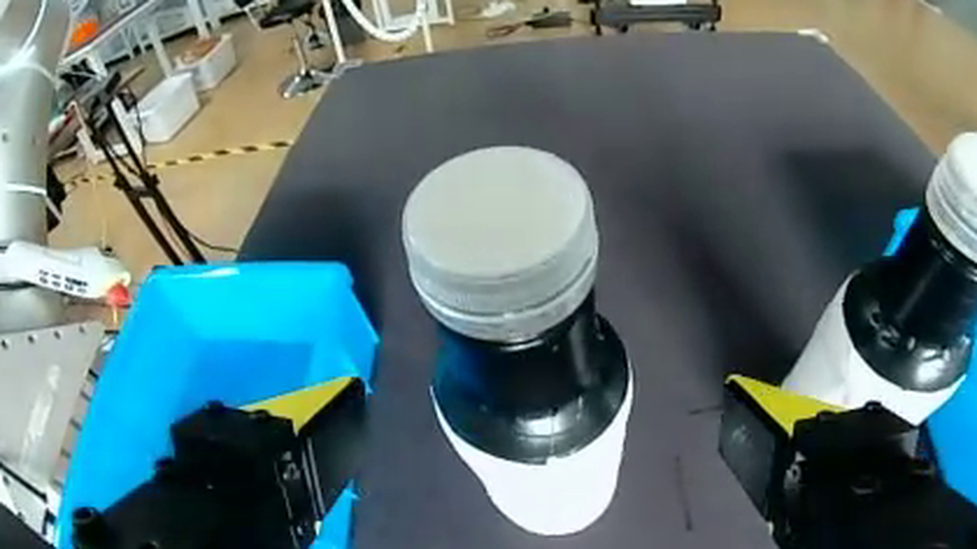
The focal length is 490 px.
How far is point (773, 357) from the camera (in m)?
0.277
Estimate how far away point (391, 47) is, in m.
2.465
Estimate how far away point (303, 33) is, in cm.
249.4
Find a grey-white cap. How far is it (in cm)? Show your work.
Position in the image: (496, 226)
Edges: (405, 244), (596, 244)
Apparent size = 596 - 405 = 191 px
Real size ≈ 3.6 cm
Distance = focal length * real size / apparent size = 490 * 3.6 / 191 = 9.2 cm
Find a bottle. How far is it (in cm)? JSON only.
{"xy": [896, 333], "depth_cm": 13.0}
